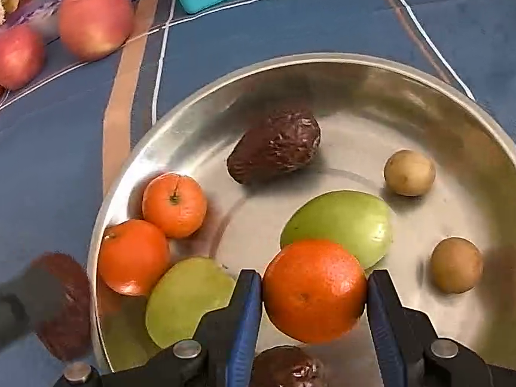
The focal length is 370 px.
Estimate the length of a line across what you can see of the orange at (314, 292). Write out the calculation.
Physical size ≈ 3.5 cm
Endpoints: (314, 239), (314, 343)
Size in the image = 343 − 239 = 104 px
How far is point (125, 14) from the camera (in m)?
0.28
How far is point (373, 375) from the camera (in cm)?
15.5
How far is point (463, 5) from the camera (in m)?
0.25
